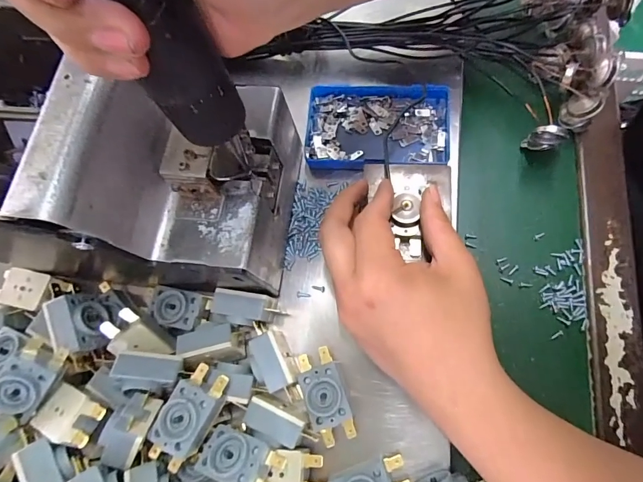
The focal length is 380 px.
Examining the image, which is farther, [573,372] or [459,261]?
[573,372]

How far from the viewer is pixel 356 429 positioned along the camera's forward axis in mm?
253

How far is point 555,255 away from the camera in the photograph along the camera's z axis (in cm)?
28.6

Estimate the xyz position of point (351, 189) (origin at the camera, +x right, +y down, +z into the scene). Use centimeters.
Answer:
(2.1, -3.4, 25.4)

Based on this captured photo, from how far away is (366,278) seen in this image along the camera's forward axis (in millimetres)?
207

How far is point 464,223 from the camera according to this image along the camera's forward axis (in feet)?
1.005

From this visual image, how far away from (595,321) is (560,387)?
56 millimetres

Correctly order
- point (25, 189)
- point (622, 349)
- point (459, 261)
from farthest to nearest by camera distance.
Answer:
point (622, 349) > point (459, 261) > point (25, 189)

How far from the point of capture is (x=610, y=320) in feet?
0.868

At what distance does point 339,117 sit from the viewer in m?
0.321

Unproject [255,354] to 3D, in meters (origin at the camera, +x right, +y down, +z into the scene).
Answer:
(-0.041, 0.073, 0.255)

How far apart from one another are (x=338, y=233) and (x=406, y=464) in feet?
0.504

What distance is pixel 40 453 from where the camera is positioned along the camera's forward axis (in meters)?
0.236

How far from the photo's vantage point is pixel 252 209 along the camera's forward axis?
0.744 ft

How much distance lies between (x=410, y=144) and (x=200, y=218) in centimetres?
17.3

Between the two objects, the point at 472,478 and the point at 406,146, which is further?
the point at 406,146

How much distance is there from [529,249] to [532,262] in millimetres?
10

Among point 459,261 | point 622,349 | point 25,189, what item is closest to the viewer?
point 25,189

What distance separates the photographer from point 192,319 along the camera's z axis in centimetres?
27.9

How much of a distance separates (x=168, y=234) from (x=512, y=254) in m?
0.246

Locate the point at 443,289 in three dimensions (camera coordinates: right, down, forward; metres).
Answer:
(0.068, 0.027, 0.206)

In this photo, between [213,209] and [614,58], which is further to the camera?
[614,58]
